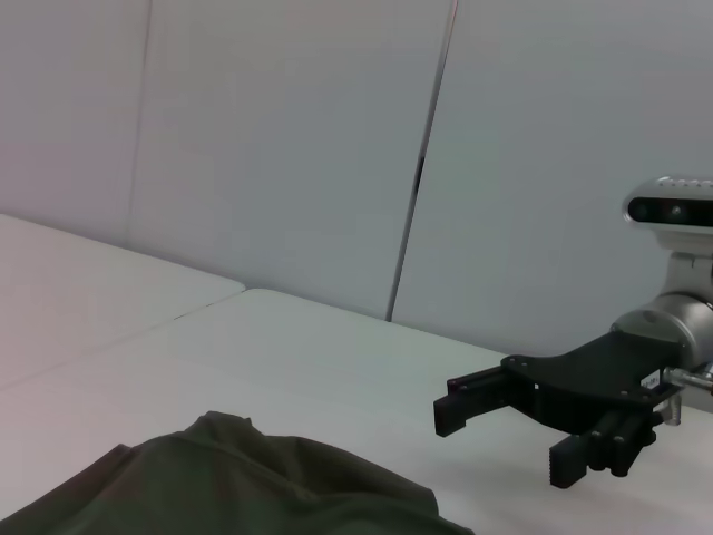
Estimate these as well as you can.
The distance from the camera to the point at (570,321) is 75.4 cm.
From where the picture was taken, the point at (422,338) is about 76.5 cm away.
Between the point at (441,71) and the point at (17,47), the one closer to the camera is the point at (441,71).
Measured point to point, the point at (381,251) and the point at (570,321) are 22.6 cm apart.
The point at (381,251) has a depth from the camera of 80.2 cm.
